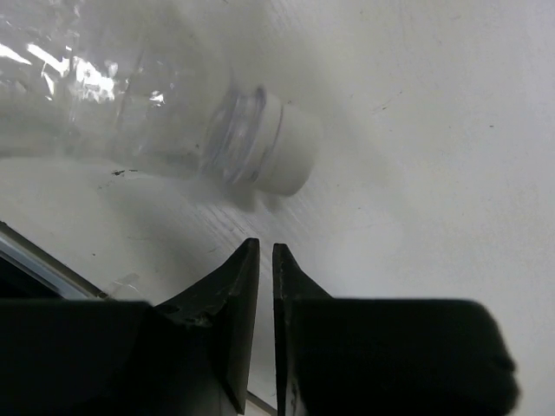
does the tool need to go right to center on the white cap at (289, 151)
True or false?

true

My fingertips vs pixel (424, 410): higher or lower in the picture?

higher

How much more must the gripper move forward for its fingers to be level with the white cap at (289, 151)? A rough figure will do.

3 centimeters

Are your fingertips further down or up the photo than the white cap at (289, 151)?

down

